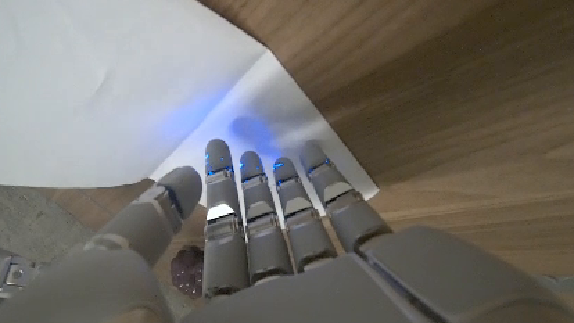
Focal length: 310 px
Prompt: How far is pixel (180, 269) from where the picture was taken in centimetres?
Response: From the viewpoint of this photo, pixel (180, 269) is 40.8 cm away.

Prompt: Depth to pixel (520, 111), please. [centimetres]
Response: Seen from the camera, pixel (520, 111) lies at a depth of 15.0 cm.

Prompt: What's the z-distance of pixel (526, 259) from the camera in centimetres?
Response: Pixel (526, 259) sits 20.7 cm from the camera.

Prompt: Say how far pixel (307, 131) is from pixel (320, 79). [centimetres]
Response: In the real scene, pixel (307, 131) and pixel (320, 79) are separated by 3.3 cm, point to point.

Prompt: Distance between pixel (526, 259) and pixel (520, 111) please
[centimetres]
Response: In the real scene, pixel (526, 259) and pixel (520, 111) are separated by 10.5 cm, point to point.

Prompt: distance from camera to pixel (386, 165) in centimetres?
Response: The z-distance from the camera to pixel (386, 165) is 19.8 cm.

Prompt: I want to know how far pixel (219, 93) is from the camera. [centimetres]
Response: Pixel (219, 93) is at a depth of 18.8 cm.

